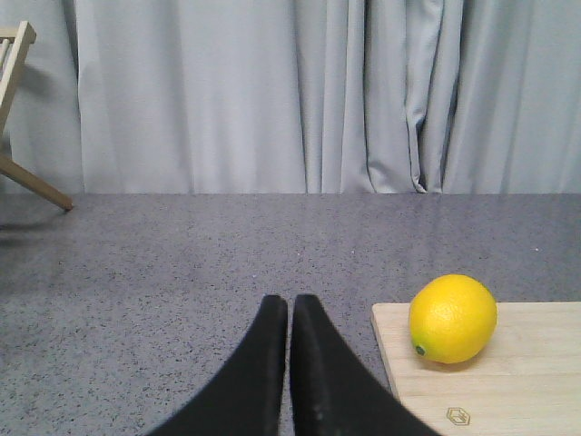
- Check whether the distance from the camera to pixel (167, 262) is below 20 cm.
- No
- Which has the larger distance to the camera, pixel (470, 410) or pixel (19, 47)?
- Pixel (19, 47)
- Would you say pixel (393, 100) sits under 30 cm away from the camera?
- No
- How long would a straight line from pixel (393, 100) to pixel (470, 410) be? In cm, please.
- 46.6 cm
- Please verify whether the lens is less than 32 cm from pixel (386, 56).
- No
